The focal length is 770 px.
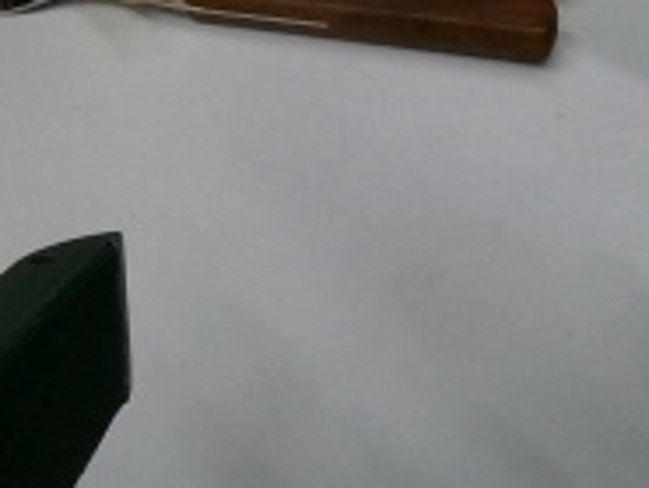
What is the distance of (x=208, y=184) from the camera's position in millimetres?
176

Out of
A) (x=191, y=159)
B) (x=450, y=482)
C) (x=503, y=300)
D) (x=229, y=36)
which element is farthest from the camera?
(x=229, y=36)

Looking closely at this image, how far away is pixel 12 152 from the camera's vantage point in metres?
0.190

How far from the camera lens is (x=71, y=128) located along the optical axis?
0.193 meters

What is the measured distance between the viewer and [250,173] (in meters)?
0.176

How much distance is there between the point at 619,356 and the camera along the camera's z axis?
5.46 inches

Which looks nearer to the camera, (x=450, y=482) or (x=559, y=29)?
(x=450, y=482)

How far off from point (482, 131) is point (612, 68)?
0.129 feet

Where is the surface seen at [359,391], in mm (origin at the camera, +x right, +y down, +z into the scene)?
(7, 27, 141)

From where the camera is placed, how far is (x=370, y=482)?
131 mm

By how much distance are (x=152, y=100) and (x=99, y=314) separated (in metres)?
0.123

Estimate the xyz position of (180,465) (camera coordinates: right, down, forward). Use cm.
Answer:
(-2.5, 3.9, 13.6)

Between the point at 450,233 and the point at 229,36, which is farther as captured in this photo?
the point at 229,36

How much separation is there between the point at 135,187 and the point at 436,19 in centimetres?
8.6

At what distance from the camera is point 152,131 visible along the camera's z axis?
189mm

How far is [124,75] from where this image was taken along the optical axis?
0.203m

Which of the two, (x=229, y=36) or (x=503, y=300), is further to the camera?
(x=229, y=36)

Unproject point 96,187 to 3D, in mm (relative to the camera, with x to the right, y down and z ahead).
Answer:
(-53, -13, 179)

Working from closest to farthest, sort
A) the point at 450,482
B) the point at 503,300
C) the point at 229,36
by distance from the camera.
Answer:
the point at 450,482 < the point at 503,300 < the point at 229,36

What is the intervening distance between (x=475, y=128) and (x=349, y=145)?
30 mm

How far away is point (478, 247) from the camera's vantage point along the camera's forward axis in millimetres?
157

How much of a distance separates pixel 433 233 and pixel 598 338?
0.130ft

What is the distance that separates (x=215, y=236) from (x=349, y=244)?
0.029 meters
